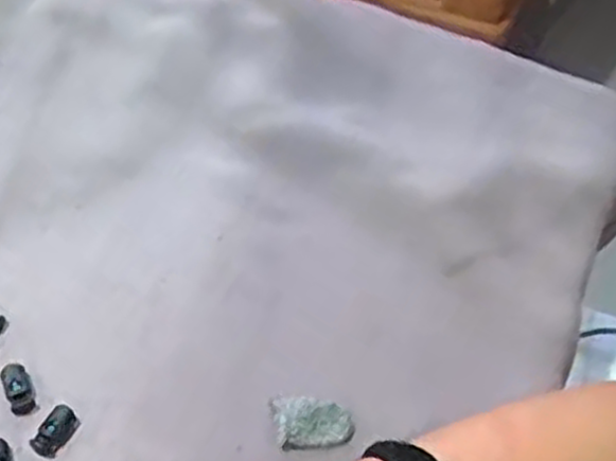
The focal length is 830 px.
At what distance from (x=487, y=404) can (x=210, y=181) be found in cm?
23.1

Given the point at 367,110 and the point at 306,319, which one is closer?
the point at 306,319

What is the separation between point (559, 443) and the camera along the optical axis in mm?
370

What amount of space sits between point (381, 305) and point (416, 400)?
2.62 inches

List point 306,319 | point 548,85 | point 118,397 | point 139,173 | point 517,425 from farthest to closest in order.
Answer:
1. point 548,85
2. point 139,173
3. point 306,319
4. point 118,397
5. point 517,425

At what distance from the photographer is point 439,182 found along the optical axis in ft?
1.769

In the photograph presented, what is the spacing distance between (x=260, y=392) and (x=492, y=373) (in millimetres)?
128

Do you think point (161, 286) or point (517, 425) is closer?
point (517, 425)

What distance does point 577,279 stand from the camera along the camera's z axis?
1.745ft

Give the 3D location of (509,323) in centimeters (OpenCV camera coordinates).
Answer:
(11.4, 5.5, 49.9)

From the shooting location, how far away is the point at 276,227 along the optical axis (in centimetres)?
53.7

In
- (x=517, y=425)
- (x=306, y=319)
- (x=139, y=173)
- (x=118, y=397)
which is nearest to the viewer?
(x=517, y=425)

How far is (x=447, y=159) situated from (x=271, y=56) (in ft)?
0.545

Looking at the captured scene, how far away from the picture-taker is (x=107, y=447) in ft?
1.362

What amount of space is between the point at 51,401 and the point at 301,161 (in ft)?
0.766

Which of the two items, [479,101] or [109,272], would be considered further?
[479,101]

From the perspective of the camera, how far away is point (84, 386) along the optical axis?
43.8 cm

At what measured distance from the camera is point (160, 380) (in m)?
0.450

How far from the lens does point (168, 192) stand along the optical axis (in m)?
0.556

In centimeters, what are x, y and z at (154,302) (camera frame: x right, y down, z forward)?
(-9.2, 4.3, 48.8)

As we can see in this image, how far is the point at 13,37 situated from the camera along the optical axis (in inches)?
24.95

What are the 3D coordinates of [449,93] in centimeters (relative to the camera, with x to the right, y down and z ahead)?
(9.3, -9.1, 60.1)
